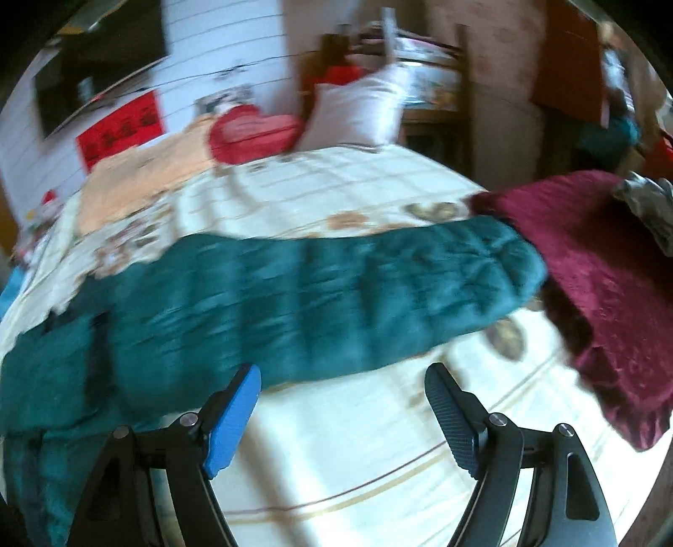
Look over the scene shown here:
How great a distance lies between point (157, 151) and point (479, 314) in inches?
44.86

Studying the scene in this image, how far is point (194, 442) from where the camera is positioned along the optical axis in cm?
6.0

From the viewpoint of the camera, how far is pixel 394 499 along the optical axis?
12.4 cm

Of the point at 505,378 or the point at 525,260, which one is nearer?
the point at 505,378

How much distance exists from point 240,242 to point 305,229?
11.4 centimetres

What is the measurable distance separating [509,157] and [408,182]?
0.841 m

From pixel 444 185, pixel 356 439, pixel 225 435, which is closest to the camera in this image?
pixel 225 435

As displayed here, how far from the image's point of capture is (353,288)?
0.213 m

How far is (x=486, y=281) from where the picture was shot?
207 mm

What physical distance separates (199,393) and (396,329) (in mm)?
144

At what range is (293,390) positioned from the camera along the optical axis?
0.600 feet

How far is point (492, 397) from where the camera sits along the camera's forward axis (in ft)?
0.529

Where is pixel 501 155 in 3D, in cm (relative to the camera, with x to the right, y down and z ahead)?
(68.9, -60.9, 81.5)

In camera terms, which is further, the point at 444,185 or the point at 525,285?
the point at 444,185

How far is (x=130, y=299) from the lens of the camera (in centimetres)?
17.5

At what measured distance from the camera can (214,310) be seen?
0.177 metres

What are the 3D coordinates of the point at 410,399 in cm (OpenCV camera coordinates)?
(5.1, 7.1, 17.1)

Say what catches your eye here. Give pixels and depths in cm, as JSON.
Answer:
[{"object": "sleeve", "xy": [336, 302], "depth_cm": 19.9}]
